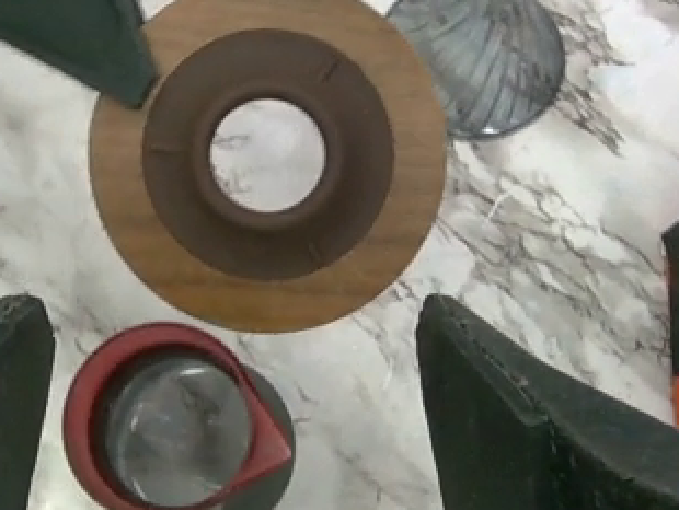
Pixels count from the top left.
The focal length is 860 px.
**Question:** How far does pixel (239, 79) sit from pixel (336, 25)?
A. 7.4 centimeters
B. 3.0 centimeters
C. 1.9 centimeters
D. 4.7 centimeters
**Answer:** B. 3.0 centimeters

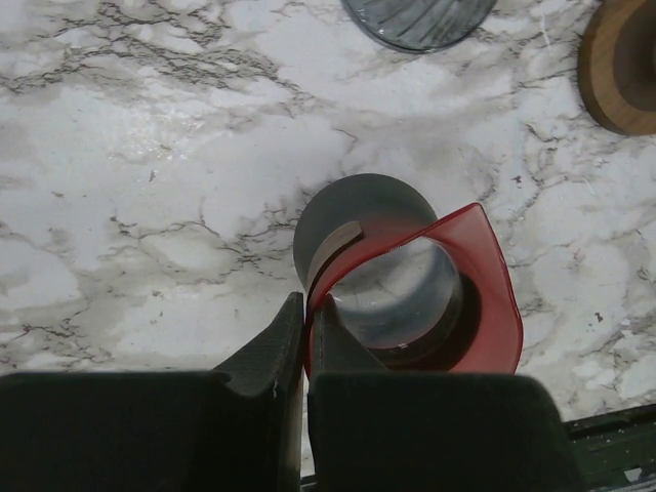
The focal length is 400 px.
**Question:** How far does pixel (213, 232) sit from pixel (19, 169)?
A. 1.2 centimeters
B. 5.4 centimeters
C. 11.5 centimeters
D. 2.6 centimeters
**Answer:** C. 11.5 centimeters

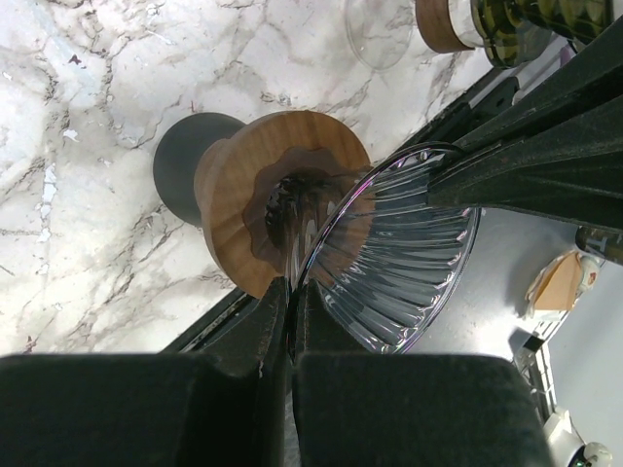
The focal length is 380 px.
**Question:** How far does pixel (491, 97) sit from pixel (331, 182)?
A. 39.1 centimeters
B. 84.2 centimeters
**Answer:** A. 39.1 centimeters

